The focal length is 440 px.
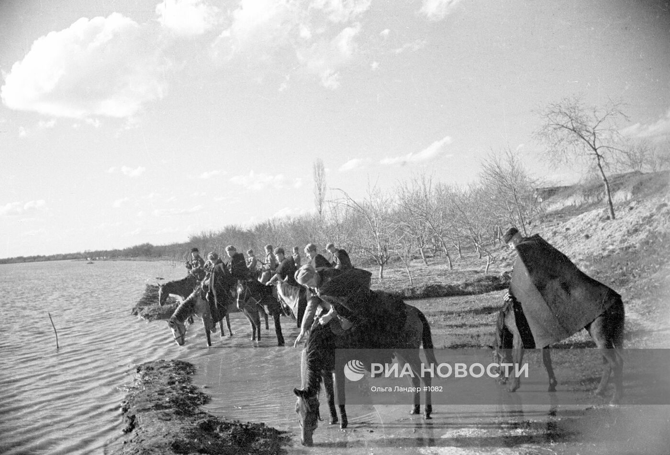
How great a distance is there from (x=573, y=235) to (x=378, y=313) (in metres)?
15.2

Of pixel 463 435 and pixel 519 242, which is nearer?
pixel 463 435

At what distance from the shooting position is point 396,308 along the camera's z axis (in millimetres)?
5324

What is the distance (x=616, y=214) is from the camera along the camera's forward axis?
16.6 metres

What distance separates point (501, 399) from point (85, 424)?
544 centimetres

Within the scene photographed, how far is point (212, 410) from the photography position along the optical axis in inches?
238

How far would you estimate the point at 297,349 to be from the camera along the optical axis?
9.34 meters

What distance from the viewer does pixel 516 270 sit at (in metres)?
5.81

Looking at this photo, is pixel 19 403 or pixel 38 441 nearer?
pixel 38 441

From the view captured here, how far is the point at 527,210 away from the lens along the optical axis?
25328mm

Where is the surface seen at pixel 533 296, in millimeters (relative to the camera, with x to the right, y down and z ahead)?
(2494, 869, 5523)

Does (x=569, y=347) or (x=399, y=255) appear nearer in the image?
(x=569, y=347)

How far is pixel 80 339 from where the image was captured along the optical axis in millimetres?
12211

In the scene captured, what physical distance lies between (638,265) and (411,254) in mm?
16744

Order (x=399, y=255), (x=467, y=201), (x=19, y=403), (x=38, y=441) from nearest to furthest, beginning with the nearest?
(x=38, y=441), (x=19, y=403), (x=399, y=255), (x=467, y=201)

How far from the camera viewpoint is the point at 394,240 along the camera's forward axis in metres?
25.0

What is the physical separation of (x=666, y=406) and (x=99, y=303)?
2355 cm

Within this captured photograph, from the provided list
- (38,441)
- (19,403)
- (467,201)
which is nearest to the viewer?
(38,441)

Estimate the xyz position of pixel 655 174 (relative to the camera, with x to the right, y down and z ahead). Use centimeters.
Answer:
(1105, -184, 1516)

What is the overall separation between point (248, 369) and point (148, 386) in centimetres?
183

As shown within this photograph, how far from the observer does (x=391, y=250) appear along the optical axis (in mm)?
30406

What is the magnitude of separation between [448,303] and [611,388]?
8545 millimetres

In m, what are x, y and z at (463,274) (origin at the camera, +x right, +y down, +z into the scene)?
(5.95, 2.15, 20.28)
